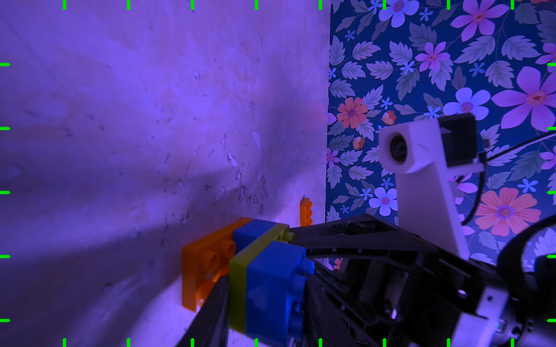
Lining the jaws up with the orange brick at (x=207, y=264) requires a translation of 30 millimetres to the left and 7 millimetres up.
